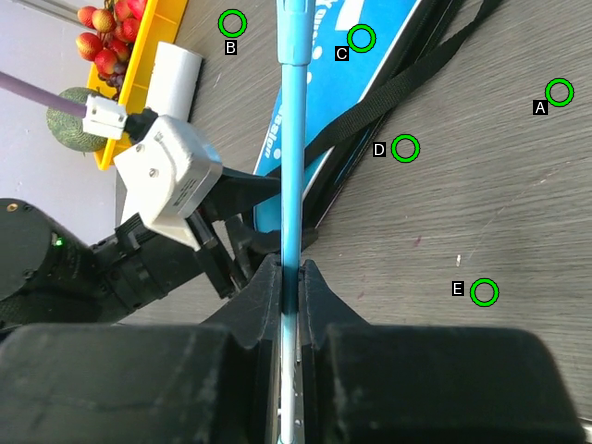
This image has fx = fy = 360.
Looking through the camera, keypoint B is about 50.2 centimetres away.
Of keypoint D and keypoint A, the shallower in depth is keypoint A.
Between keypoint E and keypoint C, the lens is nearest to keypoint E.
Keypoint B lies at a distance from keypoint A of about 42.4 centimetres.
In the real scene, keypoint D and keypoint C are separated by 9.8 centimetres, point to point.
